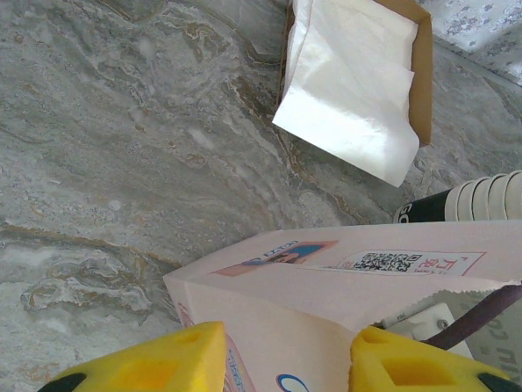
How far off are the gripper fingertips from the paper bag located at column 293, row 294? Give it in cm.
3.9 centimetres
